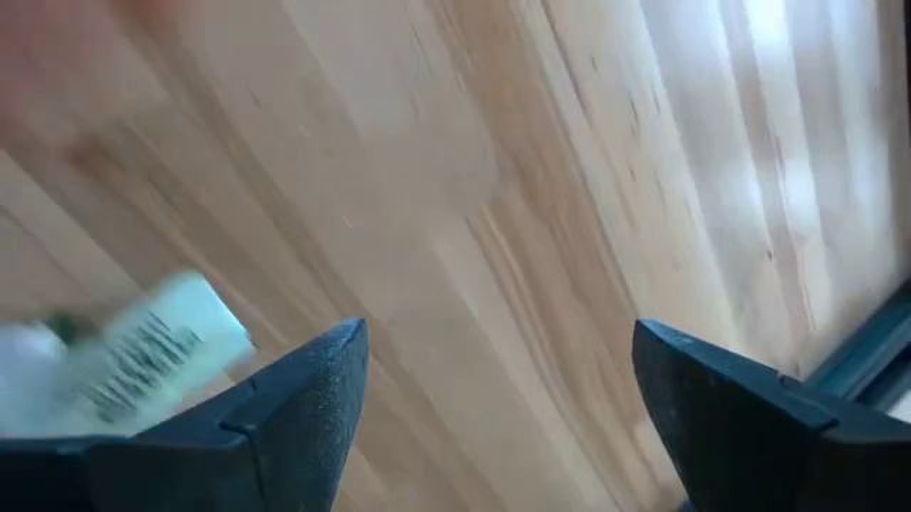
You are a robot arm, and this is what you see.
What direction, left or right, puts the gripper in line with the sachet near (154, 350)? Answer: left
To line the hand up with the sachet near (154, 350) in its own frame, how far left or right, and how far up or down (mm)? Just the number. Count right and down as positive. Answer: (-107, 22)
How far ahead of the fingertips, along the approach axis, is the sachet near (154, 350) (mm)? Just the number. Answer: 28
